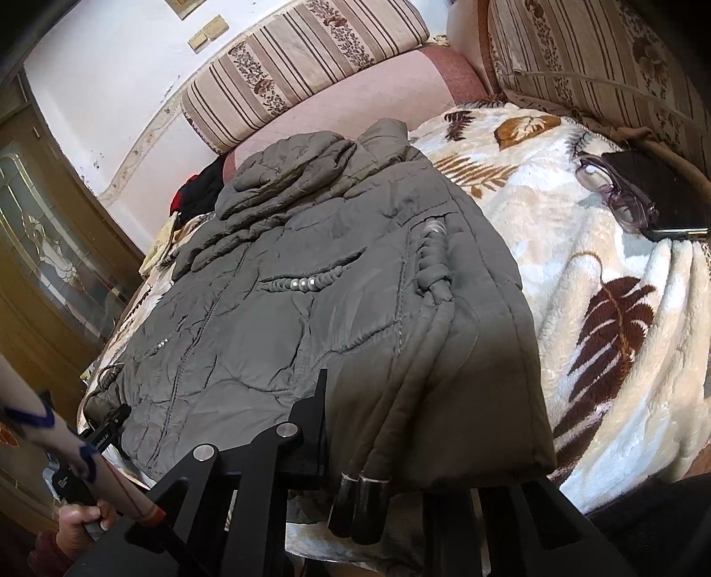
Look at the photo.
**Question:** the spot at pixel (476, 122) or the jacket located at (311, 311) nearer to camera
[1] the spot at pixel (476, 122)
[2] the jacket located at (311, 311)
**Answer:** 2

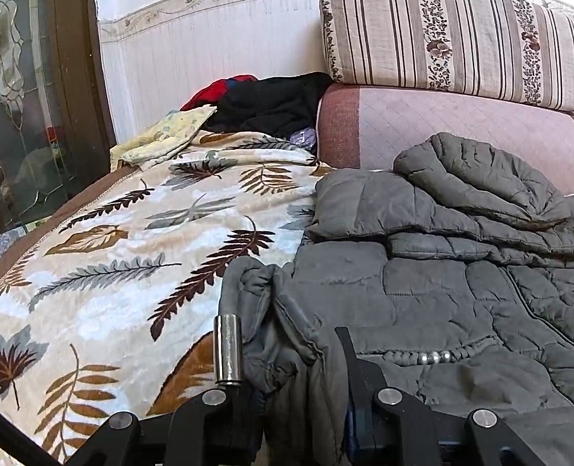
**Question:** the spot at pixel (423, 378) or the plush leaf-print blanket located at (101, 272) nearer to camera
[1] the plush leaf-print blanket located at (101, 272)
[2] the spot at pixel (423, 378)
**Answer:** 2

